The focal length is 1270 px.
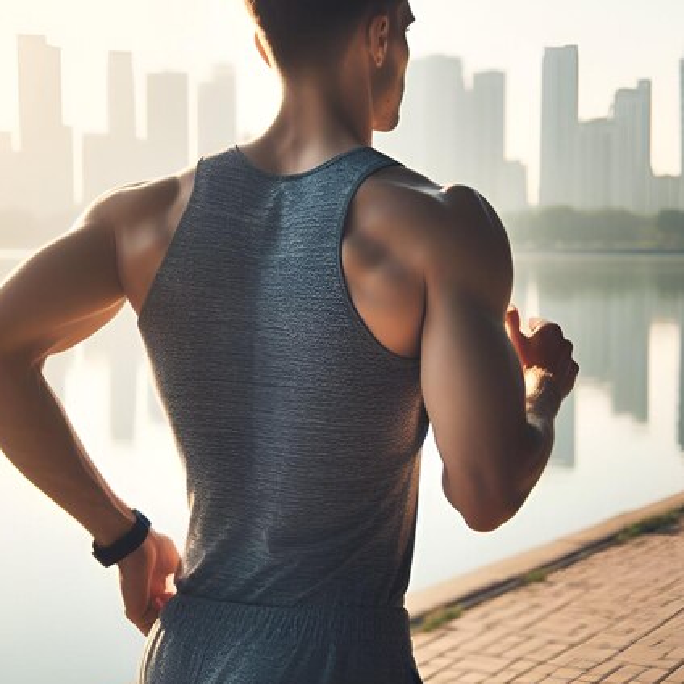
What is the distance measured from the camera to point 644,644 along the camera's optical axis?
5.73m

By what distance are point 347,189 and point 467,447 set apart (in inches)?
11.7

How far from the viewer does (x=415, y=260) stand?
129 cm

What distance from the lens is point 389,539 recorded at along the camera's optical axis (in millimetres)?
1402

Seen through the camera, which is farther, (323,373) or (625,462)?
(625,462)

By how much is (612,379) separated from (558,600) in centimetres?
1529

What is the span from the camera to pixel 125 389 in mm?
18896

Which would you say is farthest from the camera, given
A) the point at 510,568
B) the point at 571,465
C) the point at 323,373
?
the point at 571,465

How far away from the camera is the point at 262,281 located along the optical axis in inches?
54.2

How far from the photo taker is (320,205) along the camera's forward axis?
135cm

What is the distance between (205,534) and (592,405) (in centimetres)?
1694

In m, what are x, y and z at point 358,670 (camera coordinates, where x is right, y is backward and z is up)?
(0.02, -1.37, -0.35)

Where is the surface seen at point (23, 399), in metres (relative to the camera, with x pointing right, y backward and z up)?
(-0.39, -1.58, -0.07)

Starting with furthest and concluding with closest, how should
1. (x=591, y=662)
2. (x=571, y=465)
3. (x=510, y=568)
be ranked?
(x=571, y=465), (x=510, y=568), (x=591, y=662)

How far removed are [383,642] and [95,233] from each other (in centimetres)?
58

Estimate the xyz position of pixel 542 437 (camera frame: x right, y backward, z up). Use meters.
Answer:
(0.21, -1.35, -0.10)

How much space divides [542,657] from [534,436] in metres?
4.45

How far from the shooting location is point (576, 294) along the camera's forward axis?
57.7 m

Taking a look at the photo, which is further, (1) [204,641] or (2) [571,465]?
(2) [571,465]

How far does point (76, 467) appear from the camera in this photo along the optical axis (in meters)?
1.64

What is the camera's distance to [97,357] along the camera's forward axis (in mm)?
24548

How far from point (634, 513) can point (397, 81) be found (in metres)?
7.67

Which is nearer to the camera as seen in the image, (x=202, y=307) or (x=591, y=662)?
(x=202, y=307)
